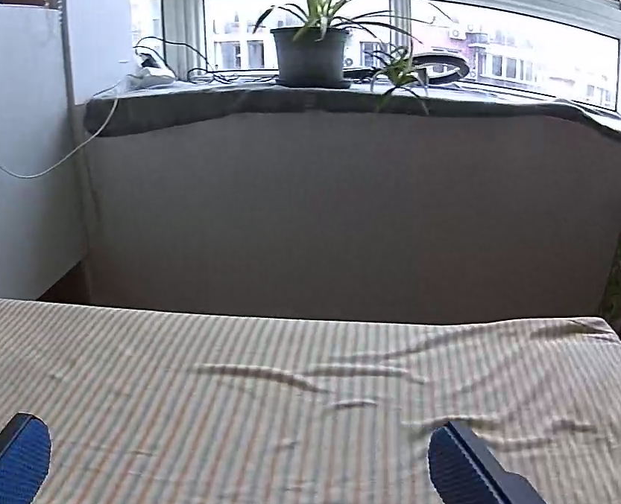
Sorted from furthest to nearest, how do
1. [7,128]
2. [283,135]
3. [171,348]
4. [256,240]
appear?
1. [256,240]
2. [283,135]
3. [7,128]
4. [171,348]

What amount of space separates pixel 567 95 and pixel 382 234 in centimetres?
113.9

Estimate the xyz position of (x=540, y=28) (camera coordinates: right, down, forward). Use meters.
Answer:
(0.824, -0.776, 1.317)

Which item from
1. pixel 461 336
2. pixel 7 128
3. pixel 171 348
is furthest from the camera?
pixel 7 128

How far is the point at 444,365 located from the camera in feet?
1.210

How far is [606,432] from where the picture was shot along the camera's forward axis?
282mm

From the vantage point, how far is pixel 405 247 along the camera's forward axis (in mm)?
807

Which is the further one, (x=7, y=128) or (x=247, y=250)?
(x=247, y=250)

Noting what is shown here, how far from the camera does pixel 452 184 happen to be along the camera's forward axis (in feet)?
2.505

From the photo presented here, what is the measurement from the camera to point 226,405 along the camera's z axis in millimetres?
317

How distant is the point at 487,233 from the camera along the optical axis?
0.792 m

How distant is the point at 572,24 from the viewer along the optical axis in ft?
4.180

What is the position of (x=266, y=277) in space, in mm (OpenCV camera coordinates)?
(-81, 47, 848)

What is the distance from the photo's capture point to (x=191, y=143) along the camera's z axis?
0.772m

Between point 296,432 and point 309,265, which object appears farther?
point 309,265

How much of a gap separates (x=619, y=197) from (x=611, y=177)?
47 millimetres

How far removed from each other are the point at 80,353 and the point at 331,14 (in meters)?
0.715

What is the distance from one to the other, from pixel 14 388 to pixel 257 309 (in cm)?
58.4

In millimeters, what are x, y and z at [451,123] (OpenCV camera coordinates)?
(240, -216, 728)

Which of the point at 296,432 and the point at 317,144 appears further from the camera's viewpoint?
the point at 317,144

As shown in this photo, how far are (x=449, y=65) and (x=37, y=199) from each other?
107.2 centimetres

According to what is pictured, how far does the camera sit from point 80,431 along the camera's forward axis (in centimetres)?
27.6

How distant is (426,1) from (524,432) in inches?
55.27
